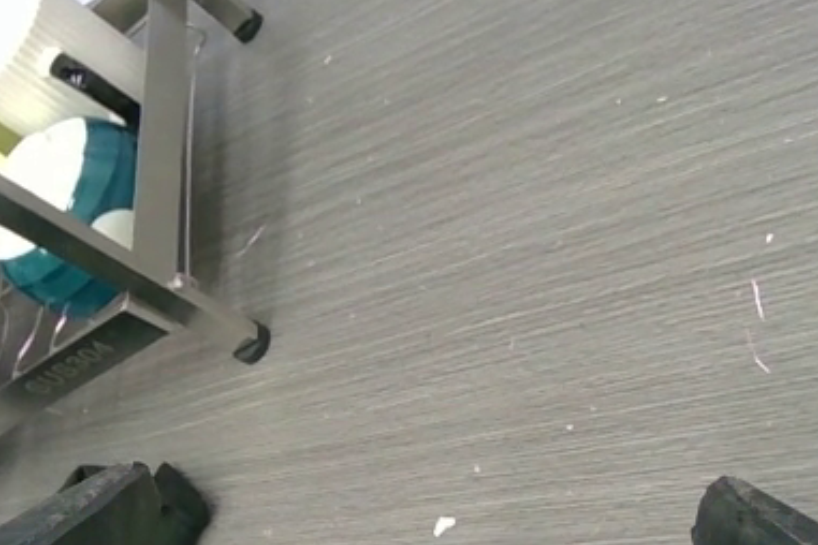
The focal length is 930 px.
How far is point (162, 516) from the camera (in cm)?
45.9
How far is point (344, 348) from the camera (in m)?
0.462
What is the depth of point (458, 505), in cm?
38.5
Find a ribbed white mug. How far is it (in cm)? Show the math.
Pixel: (24, 28)
Edges: (2, 121), (86, 9)
Size in the image = √((86 − 2)² + (121 − 9)²) = 140 px
Physical size ≈ 8.0 cm
Depth = focal length × physical size / size in the image = 930 × 8.0 / 140 = 53.1 cm
